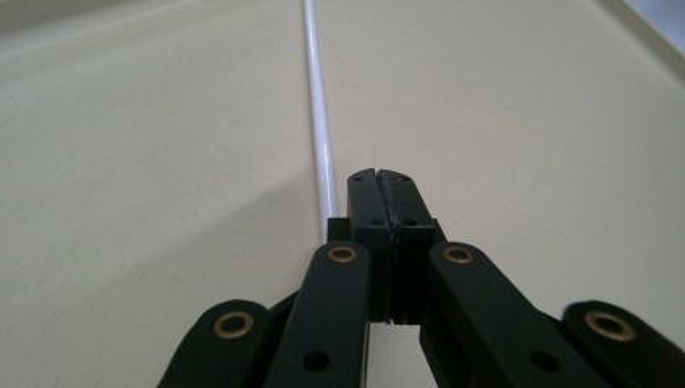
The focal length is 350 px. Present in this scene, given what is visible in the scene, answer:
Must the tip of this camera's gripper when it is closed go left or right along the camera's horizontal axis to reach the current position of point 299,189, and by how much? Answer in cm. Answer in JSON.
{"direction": "left", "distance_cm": 2.4}

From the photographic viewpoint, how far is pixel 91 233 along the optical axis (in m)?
0.10

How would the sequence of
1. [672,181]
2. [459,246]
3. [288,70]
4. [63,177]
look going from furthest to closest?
[672,181] > [288,70] > [63,177] > [459,246]

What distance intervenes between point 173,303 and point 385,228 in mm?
62

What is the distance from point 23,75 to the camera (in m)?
0.10

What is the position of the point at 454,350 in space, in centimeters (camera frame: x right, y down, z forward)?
(2.1, 2.9, 6.5)

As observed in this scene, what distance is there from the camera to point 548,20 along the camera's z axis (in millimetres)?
224

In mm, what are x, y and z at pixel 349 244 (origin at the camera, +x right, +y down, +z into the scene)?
(1, 11, 75)

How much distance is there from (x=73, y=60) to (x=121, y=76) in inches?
0.57

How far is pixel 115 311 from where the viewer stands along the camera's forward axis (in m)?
0.09

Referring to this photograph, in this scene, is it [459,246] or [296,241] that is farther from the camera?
[296,241]

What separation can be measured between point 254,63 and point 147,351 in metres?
0.10

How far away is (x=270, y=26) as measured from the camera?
0.14 meters

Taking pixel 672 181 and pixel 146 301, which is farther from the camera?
pixel 672 181

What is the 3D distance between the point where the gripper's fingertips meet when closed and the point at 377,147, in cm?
3.7

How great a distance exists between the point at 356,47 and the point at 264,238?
9.7 centimetres

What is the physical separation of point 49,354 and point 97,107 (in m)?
0.07

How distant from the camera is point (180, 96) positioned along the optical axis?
0.394ft

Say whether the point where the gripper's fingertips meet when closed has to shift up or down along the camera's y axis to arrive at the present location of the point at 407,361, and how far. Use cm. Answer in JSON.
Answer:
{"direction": "down", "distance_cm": 4.6}

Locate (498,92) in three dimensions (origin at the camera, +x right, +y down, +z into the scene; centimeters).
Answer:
(7.9, -5.2, 17.8)

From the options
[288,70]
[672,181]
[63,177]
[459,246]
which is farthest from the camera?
[672,181]

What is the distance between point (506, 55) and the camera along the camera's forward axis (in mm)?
193

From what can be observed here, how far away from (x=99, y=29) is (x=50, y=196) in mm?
62

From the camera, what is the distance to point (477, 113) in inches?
6.56

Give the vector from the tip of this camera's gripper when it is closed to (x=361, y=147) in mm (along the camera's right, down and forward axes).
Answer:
(-2, -25, 23)

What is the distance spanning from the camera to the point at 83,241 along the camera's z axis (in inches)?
3.69
